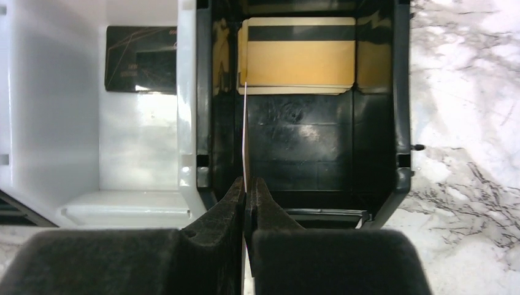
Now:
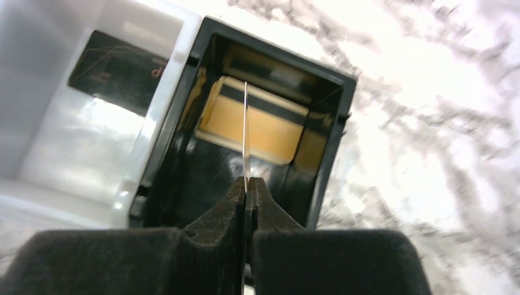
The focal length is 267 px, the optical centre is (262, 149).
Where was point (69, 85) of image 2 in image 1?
[107, 90]
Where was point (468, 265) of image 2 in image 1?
out of view
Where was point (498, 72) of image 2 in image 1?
out of view
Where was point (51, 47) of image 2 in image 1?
[79, 55]
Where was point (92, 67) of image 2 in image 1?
[121, 67]
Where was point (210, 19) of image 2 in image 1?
out of view
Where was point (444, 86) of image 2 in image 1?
out of view
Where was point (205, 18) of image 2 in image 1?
out of view
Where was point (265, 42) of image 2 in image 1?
out of view
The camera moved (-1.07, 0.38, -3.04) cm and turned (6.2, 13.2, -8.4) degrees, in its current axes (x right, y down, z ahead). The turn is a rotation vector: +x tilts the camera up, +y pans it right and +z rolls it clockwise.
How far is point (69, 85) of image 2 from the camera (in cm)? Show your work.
In image 1: (107, 90)
Lens distortion: small
Corrected for the turn = (107, 90) rotated by (-6.2, -13.2, 8.4) degrees = (27, 82)
Parallax in x = 27 - 69 = -42 px
Pixels from centre = 27 - 262 = -235 px
Depth = (focal length * move right - pixels from centre * move ahead) / parallax = (267 * (-1.07) - (-235) * (-3.04)) / (-42) = (-285.69 - 714.4) / (-42) = -1000.09 / (-42) = 23.8 cm
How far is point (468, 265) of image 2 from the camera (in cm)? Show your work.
In image 1: out of view, so can't triangulate
Depth ≈ 29.1 cm
